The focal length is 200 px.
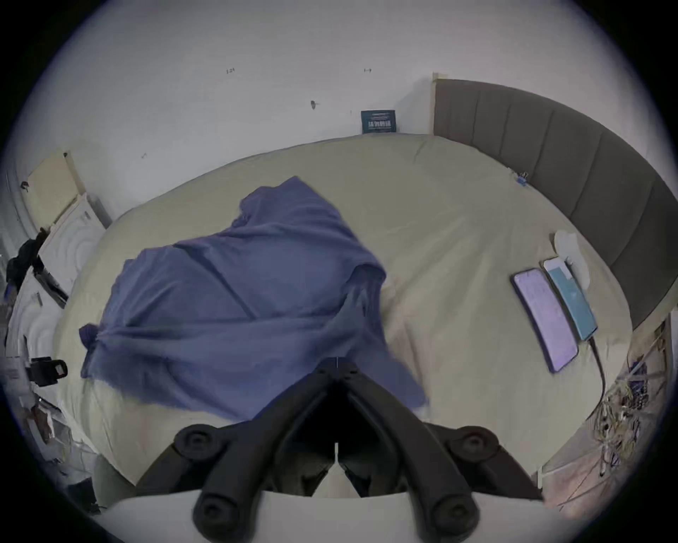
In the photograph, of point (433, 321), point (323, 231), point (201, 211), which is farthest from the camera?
point (201, 211)

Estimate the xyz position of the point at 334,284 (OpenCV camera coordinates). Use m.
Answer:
(-0.006, 0.015, 0.245)

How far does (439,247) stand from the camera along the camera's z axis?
273 mm

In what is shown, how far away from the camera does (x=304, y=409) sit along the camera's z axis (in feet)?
0.204

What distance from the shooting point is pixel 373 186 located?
0.404 meters

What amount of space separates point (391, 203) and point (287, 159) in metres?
0.484

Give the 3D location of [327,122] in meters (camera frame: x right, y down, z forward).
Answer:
(-0.054, -0.695, 0.769)

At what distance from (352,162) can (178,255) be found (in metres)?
0.489

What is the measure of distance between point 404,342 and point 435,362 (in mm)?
41

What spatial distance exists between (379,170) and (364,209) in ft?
0.600

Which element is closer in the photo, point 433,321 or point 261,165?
point 433,321

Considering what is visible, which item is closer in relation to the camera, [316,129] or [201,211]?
[201,211]

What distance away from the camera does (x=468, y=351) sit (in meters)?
0.179

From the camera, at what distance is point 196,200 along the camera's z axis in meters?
0.525

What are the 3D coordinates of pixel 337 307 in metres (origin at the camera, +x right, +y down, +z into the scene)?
(-0.002, 0.040, 0.225)

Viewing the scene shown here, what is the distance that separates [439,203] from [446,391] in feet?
1.057

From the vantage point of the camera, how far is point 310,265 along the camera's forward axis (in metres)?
0.266

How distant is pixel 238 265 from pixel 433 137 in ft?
2.911

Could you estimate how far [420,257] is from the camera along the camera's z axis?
0.266 metres

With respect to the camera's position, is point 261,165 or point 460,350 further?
point 261,165

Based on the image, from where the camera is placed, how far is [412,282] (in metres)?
0.243

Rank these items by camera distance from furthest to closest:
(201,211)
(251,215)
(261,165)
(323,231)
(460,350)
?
1. (261,165)
2. (201,211)
3. (251,215)
4. (323,231)
5. (460,350)

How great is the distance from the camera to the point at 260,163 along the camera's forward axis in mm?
657
